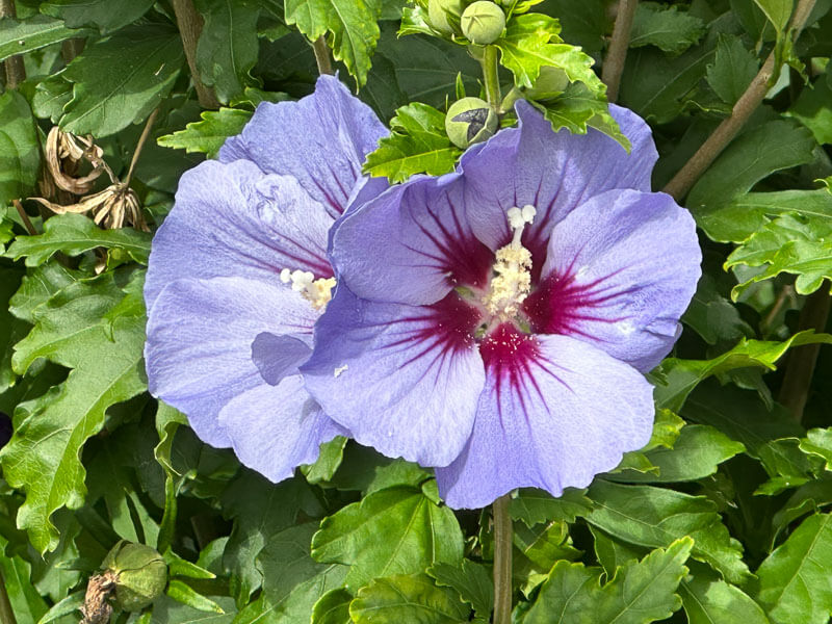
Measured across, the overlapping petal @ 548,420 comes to 5cm.
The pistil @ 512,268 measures 1cm across.
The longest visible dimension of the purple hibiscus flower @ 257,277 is 9cm.
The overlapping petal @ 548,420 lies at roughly 38cm from the camera.
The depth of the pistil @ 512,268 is 40cm.
